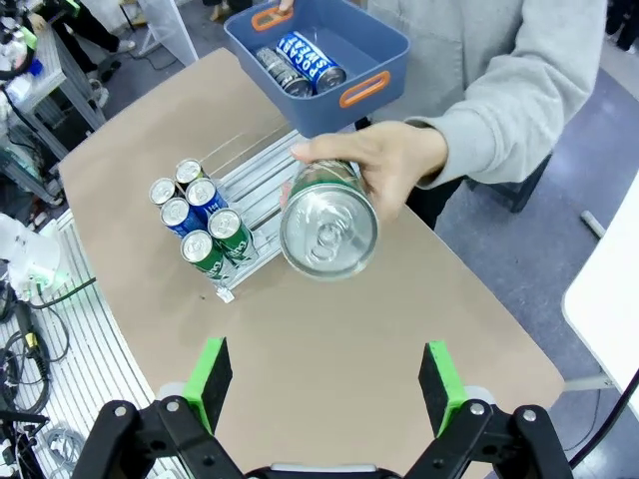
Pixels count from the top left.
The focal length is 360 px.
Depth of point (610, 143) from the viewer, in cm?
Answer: It's about 170.7cm away.
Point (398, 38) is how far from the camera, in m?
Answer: Point (398, 38) sits about 0.437m away.
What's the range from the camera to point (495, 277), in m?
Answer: Close to 1.499m.
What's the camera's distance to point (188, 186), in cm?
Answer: 59.7cm or so.
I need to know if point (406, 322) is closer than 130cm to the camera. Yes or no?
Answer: Yes
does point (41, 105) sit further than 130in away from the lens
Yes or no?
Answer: No
